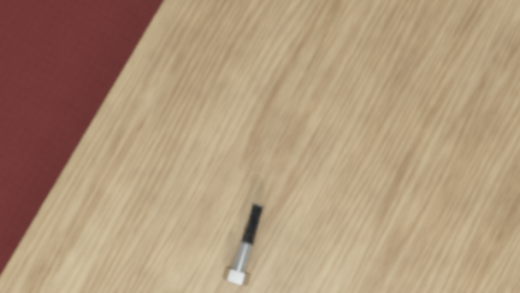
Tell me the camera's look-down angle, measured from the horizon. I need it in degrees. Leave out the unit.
86

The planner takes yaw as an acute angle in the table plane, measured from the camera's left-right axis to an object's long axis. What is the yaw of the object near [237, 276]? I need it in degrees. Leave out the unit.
73

